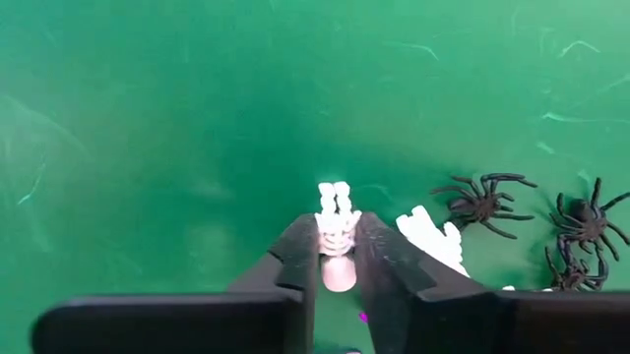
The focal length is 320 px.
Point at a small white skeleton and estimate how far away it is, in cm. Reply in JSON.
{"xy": [338, 219], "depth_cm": 10.3}
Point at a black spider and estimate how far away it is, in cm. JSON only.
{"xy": [475, 206], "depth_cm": 10.7}
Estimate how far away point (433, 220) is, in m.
0.110
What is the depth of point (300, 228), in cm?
9.0
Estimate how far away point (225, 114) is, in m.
0.099
